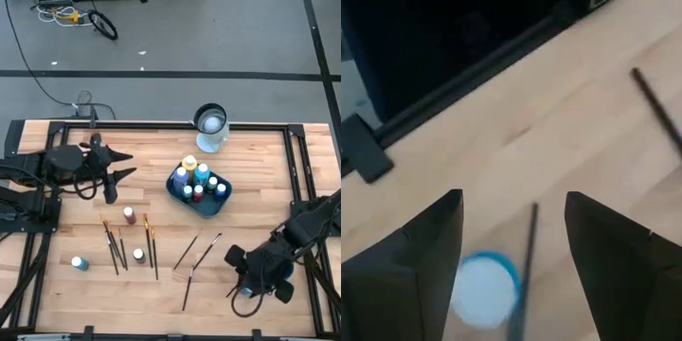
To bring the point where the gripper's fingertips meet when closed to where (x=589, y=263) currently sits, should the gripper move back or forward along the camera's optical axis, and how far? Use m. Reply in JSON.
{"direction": "back", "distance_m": 0.022}

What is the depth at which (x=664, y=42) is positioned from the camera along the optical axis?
27.0 centimetres

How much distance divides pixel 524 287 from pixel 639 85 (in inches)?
7.23

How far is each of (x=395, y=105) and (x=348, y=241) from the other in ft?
0.380

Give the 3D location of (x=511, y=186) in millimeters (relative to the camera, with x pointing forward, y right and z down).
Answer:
(234, -1, 13)

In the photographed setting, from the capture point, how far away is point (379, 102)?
25.3 cm

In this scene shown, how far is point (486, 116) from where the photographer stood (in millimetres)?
249

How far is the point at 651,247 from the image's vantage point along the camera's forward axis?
69 mm

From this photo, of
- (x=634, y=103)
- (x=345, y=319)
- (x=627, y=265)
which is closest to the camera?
(x=345, y=319)

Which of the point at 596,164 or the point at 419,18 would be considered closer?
the point at 596,164

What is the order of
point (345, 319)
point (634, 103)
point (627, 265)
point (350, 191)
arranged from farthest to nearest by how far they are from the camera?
1. point (634, 103)
2. point (350, 191)
3. point (627, 265)
4. point (345, 319)

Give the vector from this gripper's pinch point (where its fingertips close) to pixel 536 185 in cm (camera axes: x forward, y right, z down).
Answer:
(12.5, 1.6, -0.7)

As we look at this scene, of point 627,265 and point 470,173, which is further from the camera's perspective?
point 470,173

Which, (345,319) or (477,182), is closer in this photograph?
(345,319)

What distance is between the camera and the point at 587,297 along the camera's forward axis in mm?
90

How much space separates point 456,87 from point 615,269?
0.707ft

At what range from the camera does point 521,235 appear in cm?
22.4

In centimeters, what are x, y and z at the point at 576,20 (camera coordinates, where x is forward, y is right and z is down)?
(27.4, 5.7, -13.2)

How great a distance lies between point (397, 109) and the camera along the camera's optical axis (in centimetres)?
25.2

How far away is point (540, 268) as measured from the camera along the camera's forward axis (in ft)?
0.715

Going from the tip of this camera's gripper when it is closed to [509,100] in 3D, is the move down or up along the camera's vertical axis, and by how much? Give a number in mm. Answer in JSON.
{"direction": "up", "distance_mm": 76}

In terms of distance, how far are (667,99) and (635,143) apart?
48mm

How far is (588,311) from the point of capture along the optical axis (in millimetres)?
211

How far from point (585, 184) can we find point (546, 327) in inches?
4.12

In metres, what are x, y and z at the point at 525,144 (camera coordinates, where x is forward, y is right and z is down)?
(0.243, 0.011, -0.020)

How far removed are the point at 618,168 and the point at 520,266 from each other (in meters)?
0.105

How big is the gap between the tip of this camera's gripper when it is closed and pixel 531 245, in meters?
0.118
